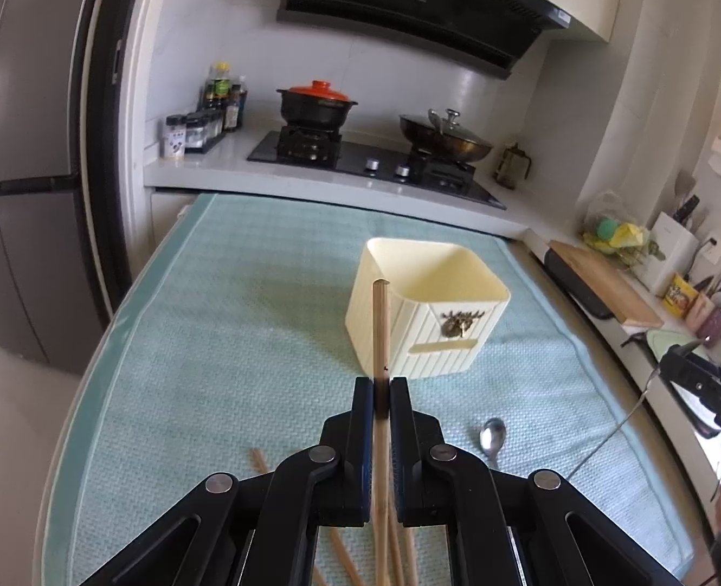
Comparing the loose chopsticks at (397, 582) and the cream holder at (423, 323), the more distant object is the cream holder.
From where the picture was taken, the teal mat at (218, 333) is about 39 cm away.
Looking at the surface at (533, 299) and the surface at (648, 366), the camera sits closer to the surface at (648, 366).
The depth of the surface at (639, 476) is 31 cm.
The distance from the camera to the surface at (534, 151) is 113 cm.
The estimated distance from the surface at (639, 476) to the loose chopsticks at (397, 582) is 40 cm.
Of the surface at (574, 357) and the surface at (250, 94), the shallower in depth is the surface at (574, 357).
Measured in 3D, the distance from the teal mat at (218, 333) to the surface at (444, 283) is 31 cm.
